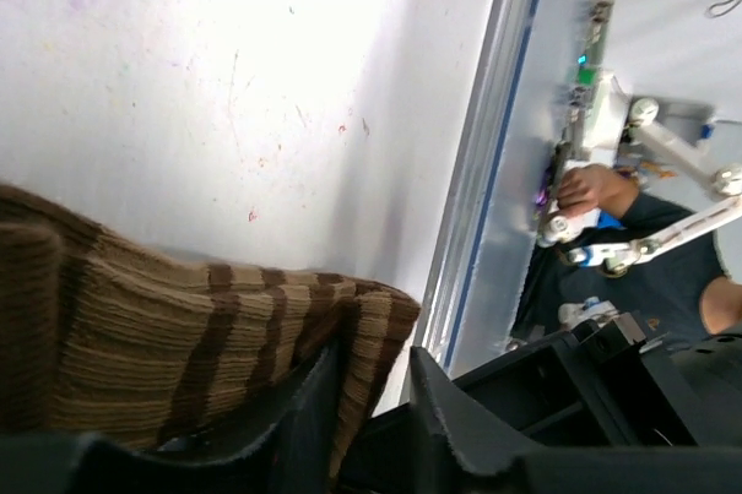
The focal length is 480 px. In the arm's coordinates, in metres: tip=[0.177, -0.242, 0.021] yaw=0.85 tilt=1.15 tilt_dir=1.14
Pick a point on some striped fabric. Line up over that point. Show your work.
Striped fabric: pixel (131, 343)
Spot straight below the gripper: (371, 354)
Offset right in the image ≈ -0.063 m
Offset up in the image ≈ 0.049 m
Image right, in the arm's axes = (cos(yaw), sin(yaw)) = (cos(0.85), sin(0.85)) = (0.660, 0.751)
Image up, in the arm's axes = (-sin(yaw), cos(yaw)) = (-0.751, 0.660)
Move = offset right · image right + offset up · image up = -0.063 · (0.660, 0.751) + 0.049 · (-0.751, 0.660) = (-0.078, -0.015) m
Target = tip + move = (0.177, -0.242) + (-0.078, -0.015) = (0.099, -0.257) m
Length of the move = √((-0.078)² + (-0.015)²) = 0.079 m
Already lined up (within 0.02 m)? 0.079 ≥ 0.02, so no
